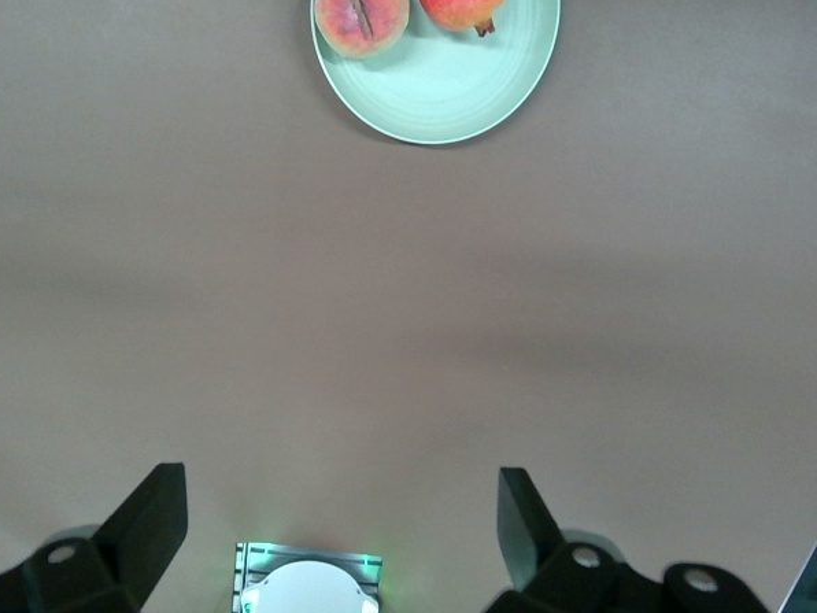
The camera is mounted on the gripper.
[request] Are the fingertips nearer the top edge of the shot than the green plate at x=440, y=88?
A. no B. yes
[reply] A. no
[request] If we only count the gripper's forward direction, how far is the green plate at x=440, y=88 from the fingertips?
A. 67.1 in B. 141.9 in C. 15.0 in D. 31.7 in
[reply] C. 15.0 in
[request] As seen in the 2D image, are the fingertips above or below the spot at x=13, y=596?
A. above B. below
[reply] A. above
